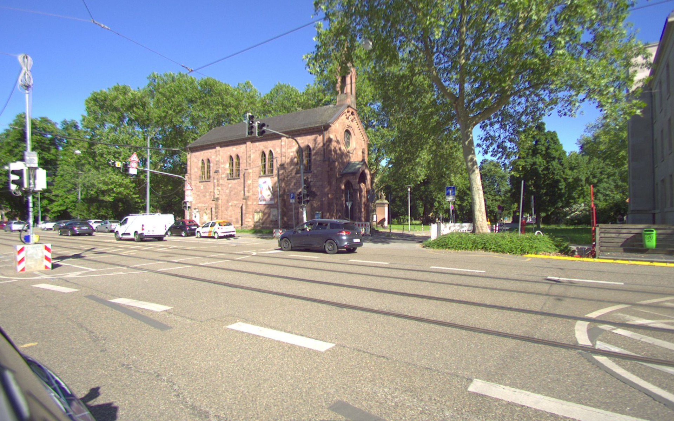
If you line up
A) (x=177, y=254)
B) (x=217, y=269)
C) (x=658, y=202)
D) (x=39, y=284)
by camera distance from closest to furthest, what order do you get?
(x=39, y=284)
(x=217, y=269)
(x=177, y=254)
(x=658, y=202)

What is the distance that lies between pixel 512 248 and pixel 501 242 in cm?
58

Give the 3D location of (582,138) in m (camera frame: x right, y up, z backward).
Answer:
(53.31, 14.59, -74.30)

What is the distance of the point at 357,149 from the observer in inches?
1444

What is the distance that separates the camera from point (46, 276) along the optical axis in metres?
10.2

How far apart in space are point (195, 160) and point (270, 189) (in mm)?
12113

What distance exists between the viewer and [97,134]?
165 ft

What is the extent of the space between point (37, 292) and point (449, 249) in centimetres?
1519

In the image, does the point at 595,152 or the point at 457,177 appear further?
the point at 595,152

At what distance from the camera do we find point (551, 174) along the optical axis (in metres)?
43.6

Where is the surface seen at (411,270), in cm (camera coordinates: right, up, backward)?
(247, -184, -1089)

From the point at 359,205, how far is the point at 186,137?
91.4 feet

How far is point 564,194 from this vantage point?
143ft

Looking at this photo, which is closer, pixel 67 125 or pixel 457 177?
pixel 457 177

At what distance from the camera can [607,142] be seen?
57.0 m

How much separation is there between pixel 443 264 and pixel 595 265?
5739mm

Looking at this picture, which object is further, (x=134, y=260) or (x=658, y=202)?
(x=658, y=202)

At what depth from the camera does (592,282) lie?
8.56m

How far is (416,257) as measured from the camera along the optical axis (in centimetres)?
1532

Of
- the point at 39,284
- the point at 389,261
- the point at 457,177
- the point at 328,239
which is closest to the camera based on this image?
the point at 39,284

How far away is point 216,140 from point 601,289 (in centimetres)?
3979

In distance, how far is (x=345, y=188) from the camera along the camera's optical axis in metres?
34.6

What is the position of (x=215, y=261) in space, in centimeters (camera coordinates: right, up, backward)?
(-458, -200, -1373)
